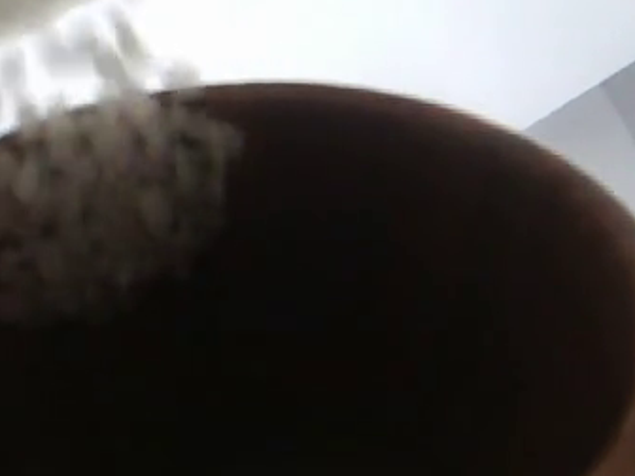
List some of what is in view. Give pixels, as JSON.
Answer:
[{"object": "cup", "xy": [237, 431]}]

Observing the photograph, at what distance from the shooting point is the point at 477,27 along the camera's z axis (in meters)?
0.368

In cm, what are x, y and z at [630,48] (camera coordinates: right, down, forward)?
(15.7, -9.6, 48.5)

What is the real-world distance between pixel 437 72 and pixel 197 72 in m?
0.131

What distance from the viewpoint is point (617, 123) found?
564mm

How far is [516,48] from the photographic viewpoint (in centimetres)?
40.8

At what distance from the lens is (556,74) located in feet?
1.516

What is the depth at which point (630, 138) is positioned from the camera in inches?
22.15

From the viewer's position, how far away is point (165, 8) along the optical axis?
0.253 meters

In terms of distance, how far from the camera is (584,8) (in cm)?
41.0

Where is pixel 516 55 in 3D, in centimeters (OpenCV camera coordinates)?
(8.7, -8.0, 41.7)

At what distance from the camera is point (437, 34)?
1.171 ft
